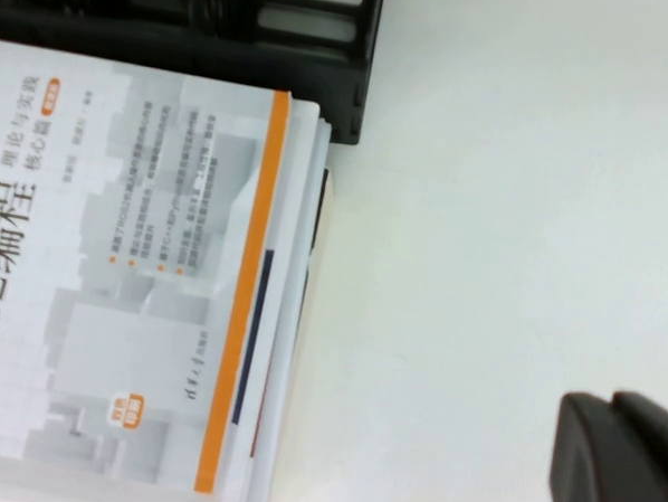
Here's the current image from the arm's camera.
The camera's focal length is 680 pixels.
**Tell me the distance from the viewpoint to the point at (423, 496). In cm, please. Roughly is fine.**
37 cm

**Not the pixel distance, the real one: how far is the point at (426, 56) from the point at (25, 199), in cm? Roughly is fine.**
25 cm

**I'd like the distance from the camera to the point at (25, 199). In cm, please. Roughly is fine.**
32 cm

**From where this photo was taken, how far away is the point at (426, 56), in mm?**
426 mm

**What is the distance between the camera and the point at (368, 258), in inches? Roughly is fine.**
16 in

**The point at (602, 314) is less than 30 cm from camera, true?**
nope

